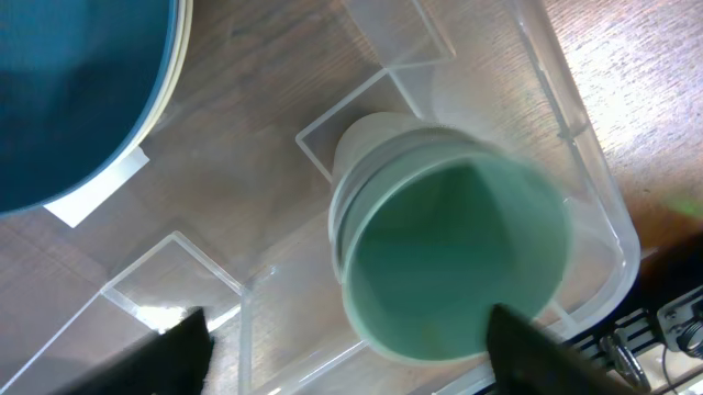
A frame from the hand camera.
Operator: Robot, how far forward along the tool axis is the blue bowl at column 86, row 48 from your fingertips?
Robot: 4.2 inches
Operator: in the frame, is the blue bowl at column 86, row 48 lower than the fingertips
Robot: no
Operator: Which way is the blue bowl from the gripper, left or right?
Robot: left
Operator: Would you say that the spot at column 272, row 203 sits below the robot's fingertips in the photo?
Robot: no
